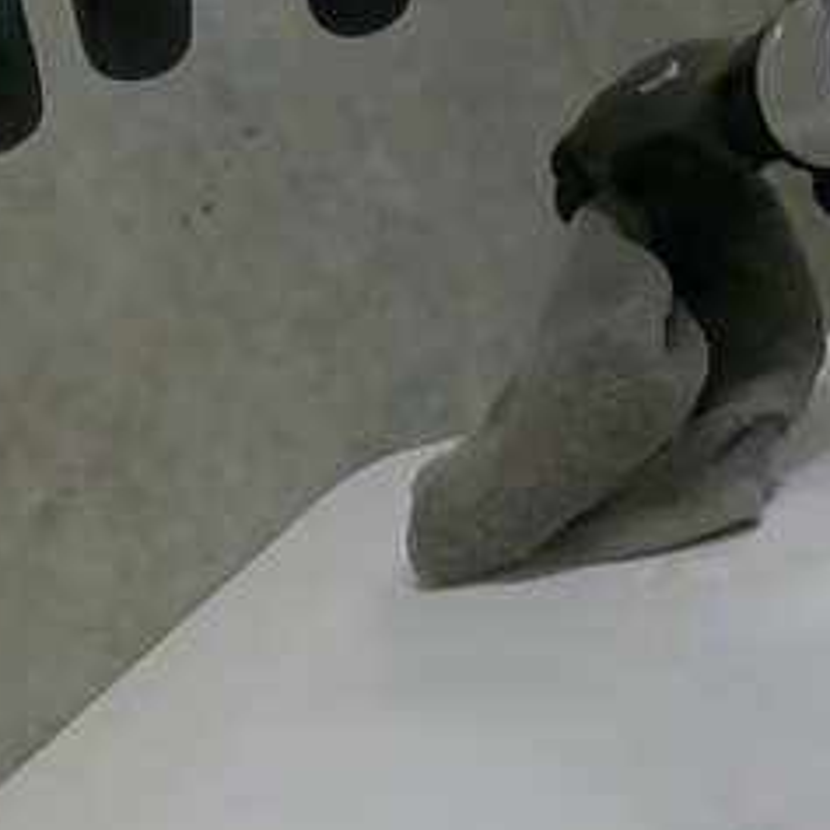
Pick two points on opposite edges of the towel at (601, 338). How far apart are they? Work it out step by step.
Real size ≈ 14.9 cm
Opposite edges: (583, 211), (634, 554)
Size in the image = √((634 − 583)² + (554 − 211)²) = 347 px
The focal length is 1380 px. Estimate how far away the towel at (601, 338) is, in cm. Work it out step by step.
Depth = focal length × real size ÷ size in the image = 1380 × 14.9 ÷ 347 = 59.3 cm
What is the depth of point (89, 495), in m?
0.840
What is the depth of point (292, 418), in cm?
96.5
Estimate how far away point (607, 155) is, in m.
0.577
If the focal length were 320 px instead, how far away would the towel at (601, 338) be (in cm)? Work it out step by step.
Depth = focal length × real size ÷ size in the image = 320 × 14.9 ÷ 347 = 13.7 cm
